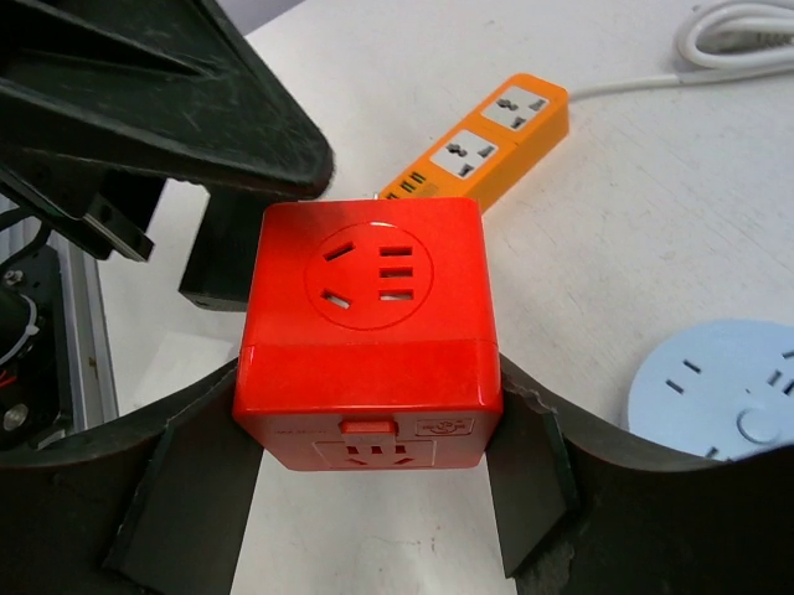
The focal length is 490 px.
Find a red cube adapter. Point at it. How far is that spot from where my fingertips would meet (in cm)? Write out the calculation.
Where the fingertips would meet: at (376, 359), depth: about 14.9 cm
Red cube adapter: at (370, 353), depth: about 10.7 cm
Ahead = object depth - fingertip depth = 10.7 - 14.9 = -4.2 cm
Right of the fingertips: about 0.0 cm
Down from the fingertips: about -0.6 cm
Straight-line distance = sqrt(ahead^2 + right^2 + down^2) = sqrt((-4.2)^2 + 0.0^2 + (-0.6)^2) = 4.2 cm
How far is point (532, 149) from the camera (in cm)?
32.3
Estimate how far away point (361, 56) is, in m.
0.464
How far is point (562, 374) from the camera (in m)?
0.261
